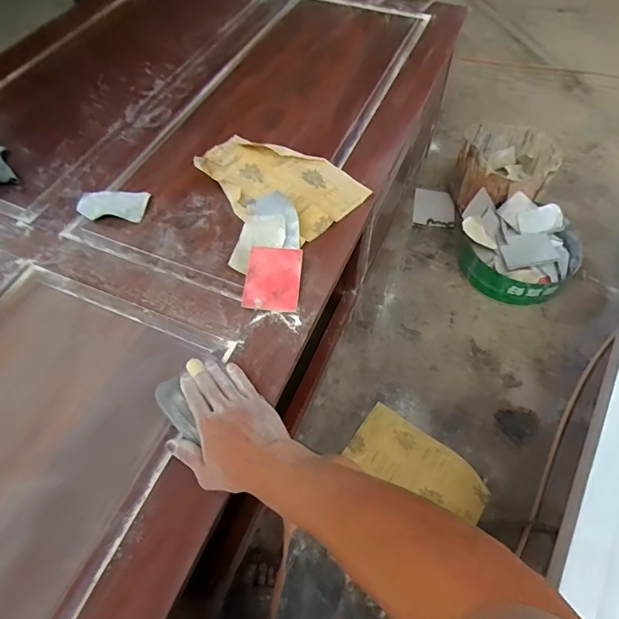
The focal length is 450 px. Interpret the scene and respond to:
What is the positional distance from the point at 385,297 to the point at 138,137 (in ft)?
2.103

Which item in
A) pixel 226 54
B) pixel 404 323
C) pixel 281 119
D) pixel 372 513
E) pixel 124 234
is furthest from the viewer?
pixel 404 323

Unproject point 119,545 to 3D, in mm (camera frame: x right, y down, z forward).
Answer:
(-193, 239, 455)

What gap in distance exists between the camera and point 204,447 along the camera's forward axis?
46.5 cm

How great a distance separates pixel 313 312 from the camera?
0.602 m

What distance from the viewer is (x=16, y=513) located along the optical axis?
461mm

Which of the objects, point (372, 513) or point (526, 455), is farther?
point (526, 455)

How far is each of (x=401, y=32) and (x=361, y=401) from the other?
80.2cm

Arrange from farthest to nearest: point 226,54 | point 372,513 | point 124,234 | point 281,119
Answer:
point 226,54 → point 281,119 → point 124,234 → point 372,513

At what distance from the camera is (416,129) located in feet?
3.282

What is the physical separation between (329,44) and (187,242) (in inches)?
22.74

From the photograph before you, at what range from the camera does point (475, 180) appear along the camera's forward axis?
1.119m

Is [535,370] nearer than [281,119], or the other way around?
[281,119]

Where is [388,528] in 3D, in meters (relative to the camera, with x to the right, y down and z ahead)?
(0.053, 0.146, 0.298)

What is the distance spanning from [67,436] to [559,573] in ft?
2.093

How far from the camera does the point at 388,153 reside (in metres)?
0.778

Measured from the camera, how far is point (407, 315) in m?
1.074

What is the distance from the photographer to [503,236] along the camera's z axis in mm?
1103

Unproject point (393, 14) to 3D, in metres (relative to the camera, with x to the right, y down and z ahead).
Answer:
(0.187, -0.655, 0.998)

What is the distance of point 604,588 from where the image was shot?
1.863 ft

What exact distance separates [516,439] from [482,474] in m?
0.112

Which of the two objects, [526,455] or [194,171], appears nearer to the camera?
[194,171]

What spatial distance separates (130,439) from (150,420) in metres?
0.028
